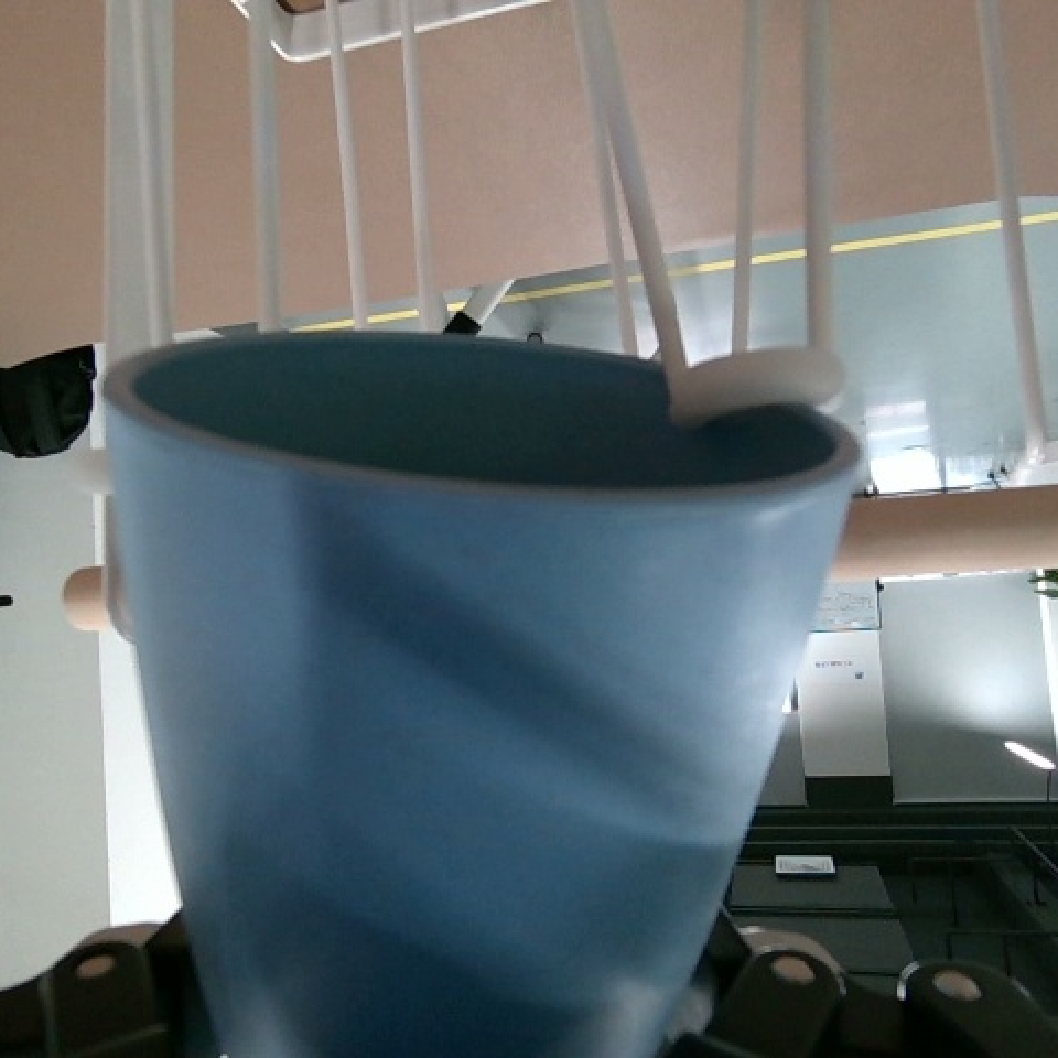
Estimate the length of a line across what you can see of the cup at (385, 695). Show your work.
Real size ≈ 6.7 cm
Edge pixels: (144, 695), (781, 695)
Apparent size = 781 − 144 = 637 px
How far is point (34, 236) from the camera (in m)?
0.377
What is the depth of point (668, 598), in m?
0.076
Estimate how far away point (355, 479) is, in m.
0.068
